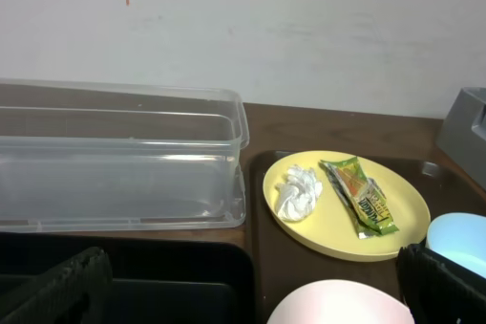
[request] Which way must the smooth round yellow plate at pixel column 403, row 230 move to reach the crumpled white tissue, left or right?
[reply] left
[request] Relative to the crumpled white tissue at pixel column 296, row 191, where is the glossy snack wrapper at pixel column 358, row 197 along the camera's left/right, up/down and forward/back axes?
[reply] right: 7.4cm / down: 0.9cm / forward: 1.6cm
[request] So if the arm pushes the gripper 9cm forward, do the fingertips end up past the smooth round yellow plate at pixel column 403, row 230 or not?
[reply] nope
